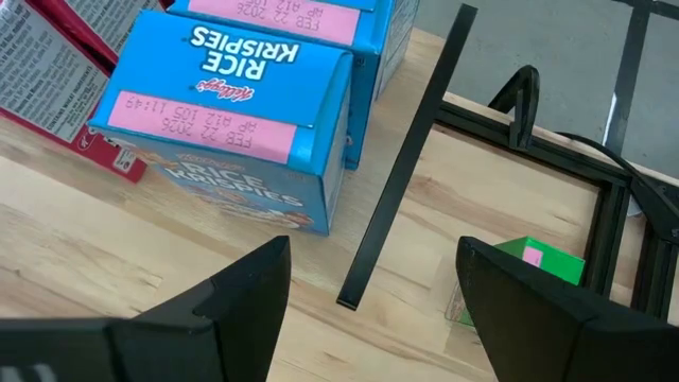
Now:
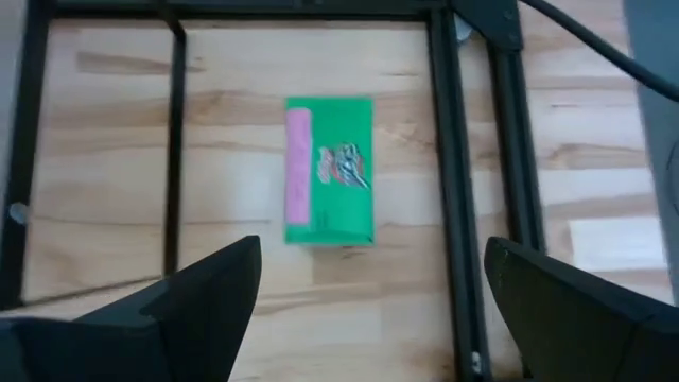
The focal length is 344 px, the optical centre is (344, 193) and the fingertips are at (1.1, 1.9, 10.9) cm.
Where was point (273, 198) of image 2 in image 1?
[438, 273]
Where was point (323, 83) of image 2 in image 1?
[502, 202]
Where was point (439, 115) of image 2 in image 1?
[590, 266]
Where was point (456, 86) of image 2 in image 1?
[613, 248]
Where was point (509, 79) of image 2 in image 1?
[660, 265]
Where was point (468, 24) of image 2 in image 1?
[639, 207]
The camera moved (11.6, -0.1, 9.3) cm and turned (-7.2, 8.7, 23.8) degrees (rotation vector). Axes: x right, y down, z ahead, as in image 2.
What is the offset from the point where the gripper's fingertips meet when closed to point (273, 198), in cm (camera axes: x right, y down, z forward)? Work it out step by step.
Same point in image 1: (438, 273)
Lens distortion: small
Without the rotation = (438, 273) rotated by (7.2, -8.7, -23.8) degrees = (398, 196)
Disparity in x = 398 - 273 = 125 px
Pixels from centre = 398 - 344 = 54 px
Depth = (focal length * move right - pixels from centre * move ahead) / disparity = (344 * 11.6 - 54 * 9.3) / 125 = (3990.4 - 502.2) / 125 = 3488.2 / 125 = 27.9 cm
Right of the camera = (x - centre x) * depth / focal length = (273 - 344) * 27.9 / 344 = -5.8 cm
Down from the camera = (y - centre y) * depth / focal length = (198 - 193) * 27.9 / 344 = 0.4 cm
Offset = (right, down, depth) - fingertips = (-5.8, 0.4, 27.9) - (1.1, 1.9, 10.9) = (-6.9, -1.5, 17.0) cm
Between the fingers? no
